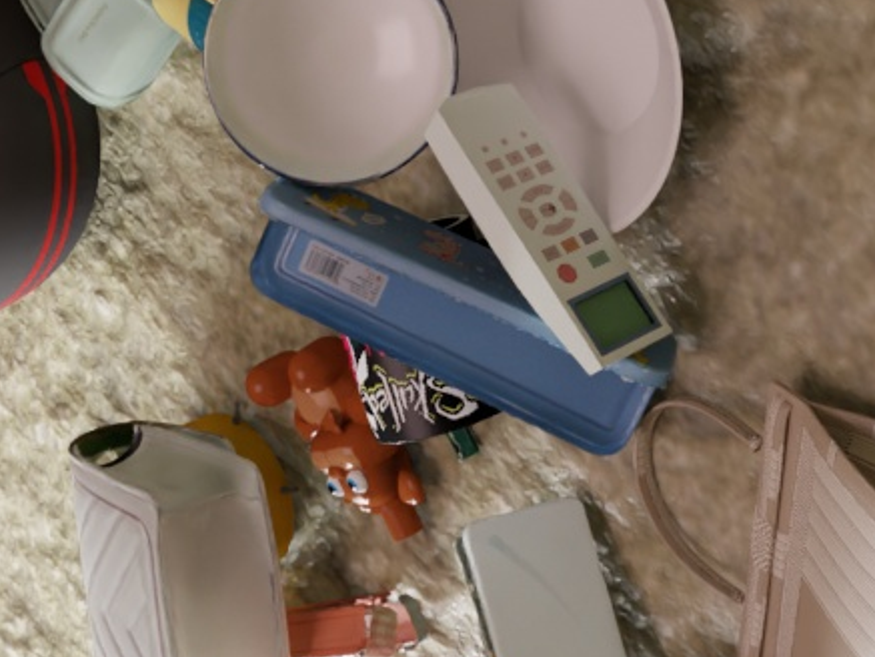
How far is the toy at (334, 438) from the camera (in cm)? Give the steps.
Edge pixels: (288, 351), (395, 541)
Physical size ≈ 12.6 cm
Size in the image = √((395 − 288)² + (541 − 351)²) = 218 px
Focal length ≈ 1840 px
Depth = focal length × physical size / size in the image = 1840 × 12.6 / 218 = 106.3 cm
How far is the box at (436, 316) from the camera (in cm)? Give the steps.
Edge pixels: (261, 195), (665, 389)
Physical size ≈ 21.3 cm
Size in the image = √((665 − 261)² + (389 − 195)²) = 448 px
Depth = focal length × physical size / size in the image = 1840 × 21.3 / 448 = 87.5 cm
